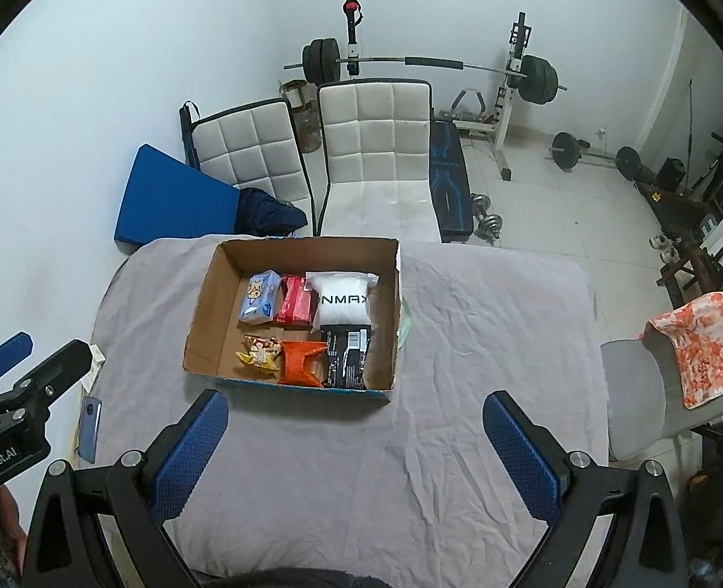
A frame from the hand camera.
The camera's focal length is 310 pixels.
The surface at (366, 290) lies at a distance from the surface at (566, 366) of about 0.41 m.
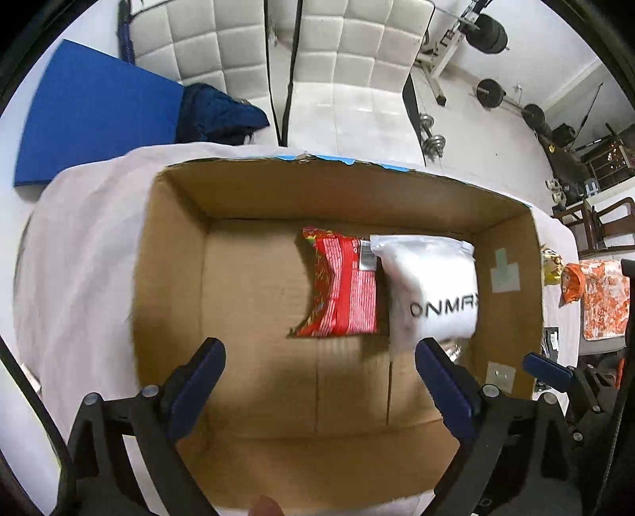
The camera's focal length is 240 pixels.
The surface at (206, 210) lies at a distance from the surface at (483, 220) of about 0.30 m.
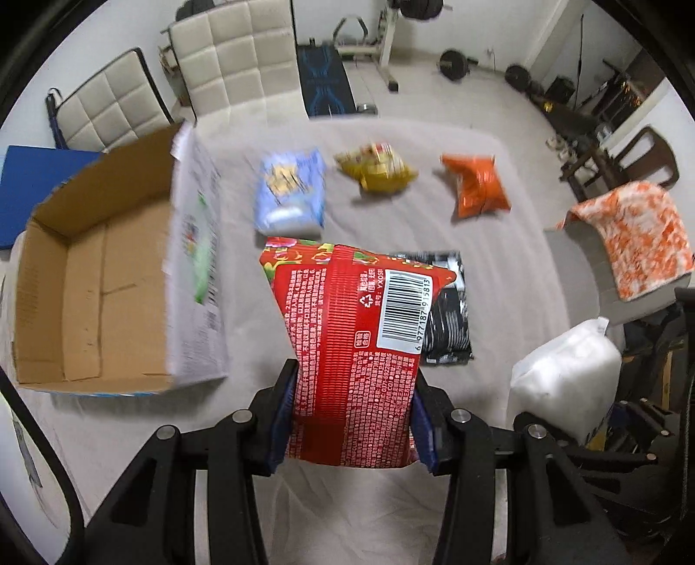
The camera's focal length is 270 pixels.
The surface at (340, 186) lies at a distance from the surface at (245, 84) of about 0.79 m.
